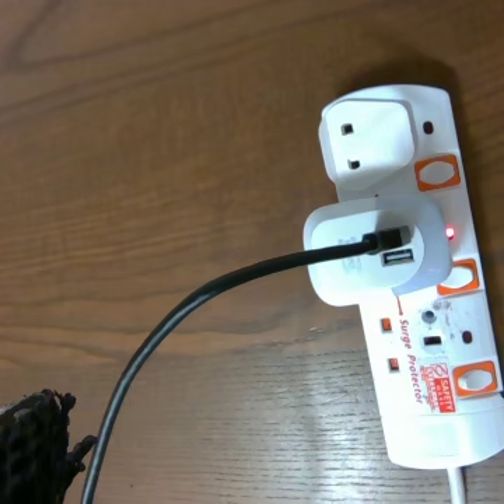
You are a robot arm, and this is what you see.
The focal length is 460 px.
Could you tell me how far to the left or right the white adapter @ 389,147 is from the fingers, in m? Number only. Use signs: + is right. 0.057
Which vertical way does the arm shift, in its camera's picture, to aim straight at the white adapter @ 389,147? up
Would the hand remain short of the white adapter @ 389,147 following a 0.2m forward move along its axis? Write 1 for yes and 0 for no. 0
